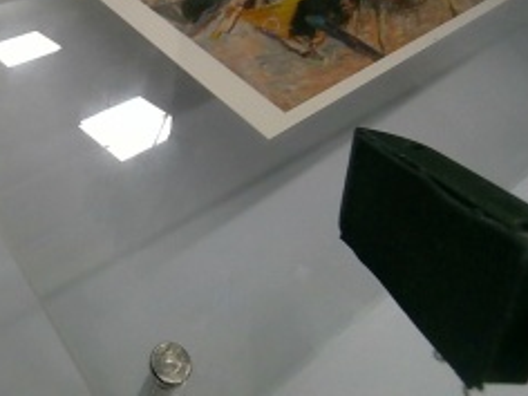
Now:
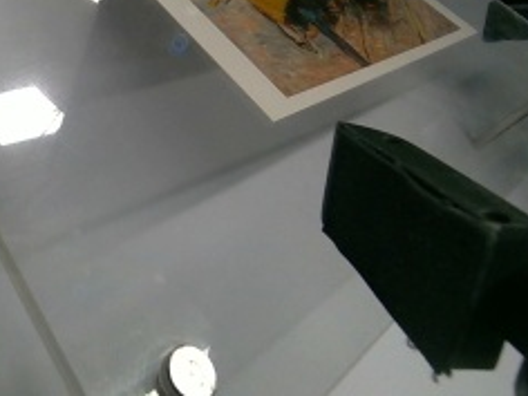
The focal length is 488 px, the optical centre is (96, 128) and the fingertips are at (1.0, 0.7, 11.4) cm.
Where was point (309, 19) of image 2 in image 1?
[317, 25]
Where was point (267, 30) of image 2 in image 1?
[269, 49]
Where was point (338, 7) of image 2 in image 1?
[353, 3]
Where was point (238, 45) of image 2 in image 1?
[237, 72]
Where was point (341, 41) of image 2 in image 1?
[352, 39]
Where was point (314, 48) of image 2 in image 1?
[319, 54]
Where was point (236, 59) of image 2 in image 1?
[234, 86]
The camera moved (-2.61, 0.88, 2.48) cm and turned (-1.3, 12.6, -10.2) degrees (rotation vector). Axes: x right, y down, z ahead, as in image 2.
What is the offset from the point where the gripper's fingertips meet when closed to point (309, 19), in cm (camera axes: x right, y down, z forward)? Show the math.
Match in image 1: (317, 25)
Lens distortion: small
With the camera's turn undone = (317, 25) rotated by (1.3, -12.6, 10.2) degrees = (213, 50)
Disparity in x = 213 - 309 = -96 px
Pixels from centre = 213 - 96 = 117 px
Depth = (focal length * move right - pixels from centre * move ahead) / disparity = (488 * (-2.61) - 117 * 2.48) / (-96) = (-1273.68 - 290.16) / (-96) = -1563.84 / (-96) = 16.3 cm
Right of the camera = (x - centre x) * depth / focal length = (309 - 96) * 16.3 / 488 = 7.1 cm
Down from the camera = (y - centre y) * depth / focal length = (19 - 128) * 16.3 / 488 = -3.6 cm
Offset = (right, down, depth) - fingertips = (7.1, -3.6, 16.3) - (1.0, 0.7, 11.4) = (6.1, -4.3, 4.9) cm
Would the fingertips close on that exact spot? no
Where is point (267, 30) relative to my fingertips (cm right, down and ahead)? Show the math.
Match in image 1: (269, 49)
Lens distortion: small
With the camera's turn undone = (269, 49) rotated by (1.3, -12.6, 10.2) degrees = (168, 63)
Disparity in x = 168 - 267 = -99 px
Pixels from centre = 168 - 96 = 72 px
Depth = (focal length * move right - pixels from centre * move ahead) / disparity = (488 * (-2.61) - 72 * 2.48) / (-99) = (-1273.68 - 178.56) / (-99) = -1452.24 / (-99) = 14.7 cm
Right of the camera = (x - centre x) * depth / focal length = (267 - 96) * 14.7 / 488 = 5.2 cm
Down from the camera = (y - centre y) * depth / focal length = (30 - 128) * 14.7 / 488 = -3.0 cm
Offset = (right, down, depth) - fingertips = (5.2, -3.0, 14.7) - (1.0, 0.7, 11.4) = (4.2, -3.7, 3.3) cm
Would the fingertips close on that exact spot? no
